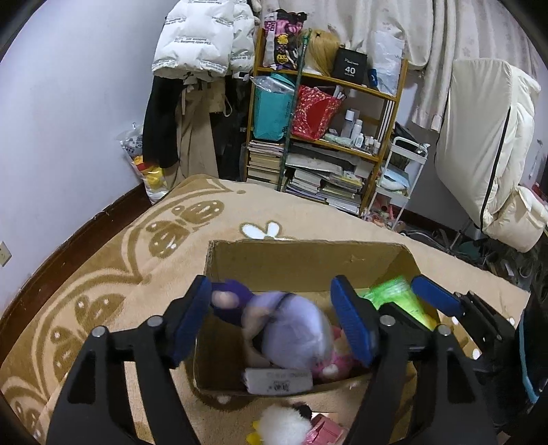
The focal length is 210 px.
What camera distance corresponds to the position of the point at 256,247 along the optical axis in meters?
0.22

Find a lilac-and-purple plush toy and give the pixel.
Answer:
(291, 329)

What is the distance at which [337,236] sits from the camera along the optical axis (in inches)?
16.77

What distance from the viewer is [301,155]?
106.1cm

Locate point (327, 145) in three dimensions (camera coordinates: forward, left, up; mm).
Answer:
(940, -269, 375)

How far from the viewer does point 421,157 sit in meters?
0.77

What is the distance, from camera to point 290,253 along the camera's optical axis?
0.23m

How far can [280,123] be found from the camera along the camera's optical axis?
906 millimetres

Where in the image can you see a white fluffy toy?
(284, 426)

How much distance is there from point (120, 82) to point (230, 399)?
1232 mm

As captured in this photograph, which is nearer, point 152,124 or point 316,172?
point 152,124

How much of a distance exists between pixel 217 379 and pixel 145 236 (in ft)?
0.95

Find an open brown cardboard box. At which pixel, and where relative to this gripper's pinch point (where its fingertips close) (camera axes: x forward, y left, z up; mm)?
(308, 257), offset (106, -43, -4)

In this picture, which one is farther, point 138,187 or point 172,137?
point 138,187

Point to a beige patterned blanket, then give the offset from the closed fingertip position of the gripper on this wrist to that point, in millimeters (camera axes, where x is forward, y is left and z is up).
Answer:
(103,274), offset (139, 287, -52)

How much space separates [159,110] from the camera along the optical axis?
754 mm

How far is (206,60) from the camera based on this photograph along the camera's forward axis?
552mm

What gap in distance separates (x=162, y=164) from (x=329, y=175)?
85.8cm

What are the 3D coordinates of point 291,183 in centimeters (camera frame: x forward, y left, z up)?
(111.8, -11.1, 21.6)

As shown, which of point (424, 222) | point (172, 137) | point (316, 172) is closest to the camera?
point (172, 137)

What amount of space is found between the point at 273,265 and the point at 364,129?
3.622ft
